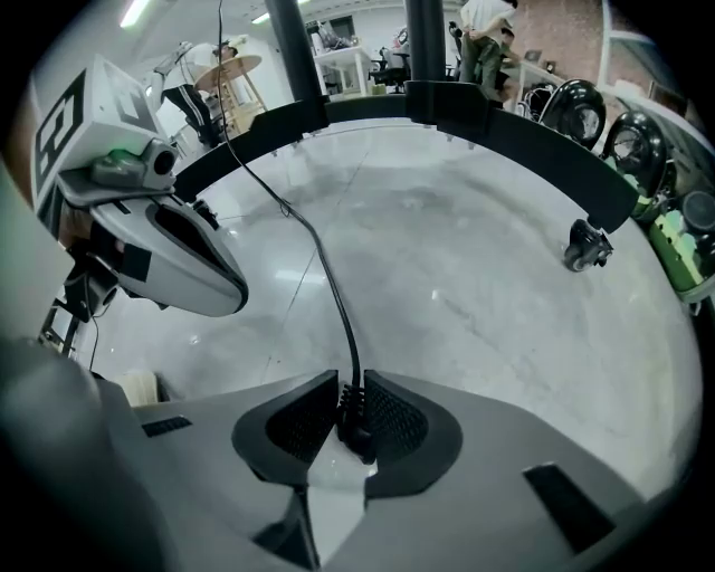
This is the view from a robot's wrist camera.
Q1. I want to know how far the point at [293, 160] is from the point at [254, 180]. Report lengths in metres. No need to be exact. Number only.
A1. 0.12

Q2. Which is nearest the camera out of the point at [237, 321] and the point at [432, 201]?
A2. point at [237, 321]

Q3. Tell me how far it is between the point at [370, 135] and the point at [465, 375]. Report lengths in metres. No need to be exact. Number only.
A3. 0.62

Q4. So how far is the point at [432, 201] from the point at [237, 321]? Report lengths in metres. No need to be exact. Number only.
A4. 0.26

